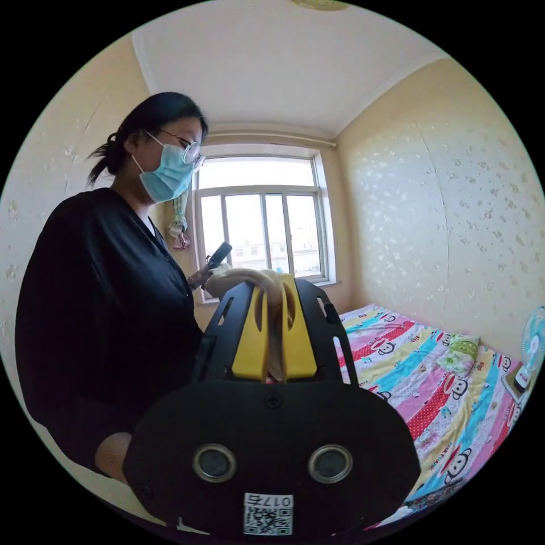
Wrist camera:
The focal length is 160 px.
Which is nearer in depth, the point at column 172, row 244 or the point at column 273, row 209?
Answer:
The point at column 172, row 244 is nearer.
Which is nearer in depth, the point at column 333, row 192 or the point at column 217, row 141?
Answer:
The point at column 217, row 141 is nearer.
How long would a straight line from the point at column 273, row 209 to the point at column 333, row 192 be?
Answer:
Approximately 0.90 metres.
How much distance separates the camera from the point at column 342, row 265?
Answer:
I'd say 2.13 metres.
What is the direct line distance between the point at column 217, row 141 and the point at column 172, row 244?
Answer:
~1.46 metres
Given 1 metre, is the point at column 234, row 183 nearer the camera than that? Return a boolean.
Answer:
false
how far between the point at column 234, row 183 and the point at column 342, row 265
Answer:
The distance is about 1.90 metres.
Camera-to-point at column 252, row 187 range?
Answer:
The point at column 252, row 187 sits about 1.97 metres away.
